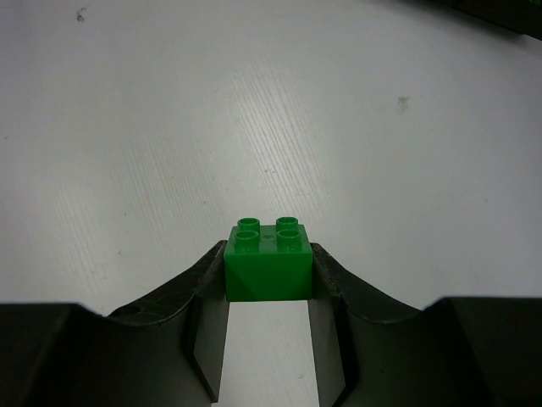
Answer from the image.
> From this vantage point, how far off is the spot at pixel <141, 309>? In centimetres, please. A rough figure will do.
Maybe 7 centimetres.
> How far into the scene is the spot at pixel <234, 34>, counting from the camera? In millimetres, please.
It's about 360 millimetres away.
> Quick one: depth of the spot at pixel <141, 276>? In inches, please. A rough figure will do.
I'd estimate 12 inches.
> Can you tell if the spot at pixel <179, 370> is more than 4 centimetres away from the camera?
yes
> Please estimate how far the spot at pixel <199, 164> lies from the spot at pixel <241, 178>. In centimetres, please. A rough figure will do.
~4 centimetres
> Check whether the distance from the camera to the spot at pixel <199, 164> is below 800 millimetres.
yes
